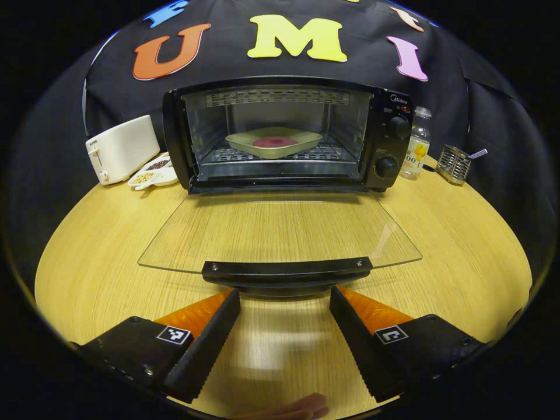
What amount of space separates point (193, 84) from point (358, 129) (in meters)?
0.234

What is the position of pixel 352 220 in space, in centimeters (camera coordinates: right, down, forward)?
(9.6, 1.5, 23.6)

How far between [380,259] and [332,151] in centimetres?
21.2

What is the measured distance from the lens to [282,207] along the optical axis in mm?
260

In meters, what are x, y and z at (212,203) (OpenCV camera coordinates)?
(-0.104, -0.012, 0.274)

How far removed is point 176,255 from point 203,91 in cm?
22.7

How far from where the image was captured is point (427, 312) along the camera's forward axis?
114 millimetres

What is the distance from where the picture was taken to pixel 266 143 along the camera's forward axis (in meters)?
0.287

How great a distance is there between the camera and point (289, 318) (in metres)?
0.136

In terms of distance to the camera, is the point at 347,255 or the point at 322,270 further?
the point at 347,255

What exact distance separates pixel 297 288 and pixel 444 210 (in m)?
0.319

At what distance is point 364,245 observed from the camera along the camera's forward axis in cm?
19.8

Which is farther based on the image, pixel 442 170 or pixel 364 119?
pixel 442 170

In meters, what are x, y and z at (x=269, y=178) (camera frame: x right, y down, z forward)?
(-0.016, -0.051, 0.263)

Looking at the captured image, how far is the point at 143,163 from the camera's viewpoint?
40.6 centimetres

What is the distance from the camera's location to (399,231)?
0.213m

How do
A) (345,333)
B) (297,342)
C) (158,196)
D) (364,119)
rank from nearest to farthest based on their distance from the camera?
(345,333)
(297,342)
(364,119)
(158,196)

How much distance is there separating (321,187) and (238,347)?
24.2 cm

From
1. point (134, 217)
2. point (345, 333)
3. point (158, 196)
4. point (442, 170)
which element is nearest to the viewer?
point (345, 333)

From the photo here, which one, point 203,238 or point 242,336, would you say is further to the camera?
point 203,238

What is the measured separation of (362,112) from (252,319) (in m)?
0.302

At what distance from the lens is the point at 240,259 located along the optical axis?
0.616 ft

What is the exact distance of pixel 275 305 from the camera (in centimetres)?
14.6
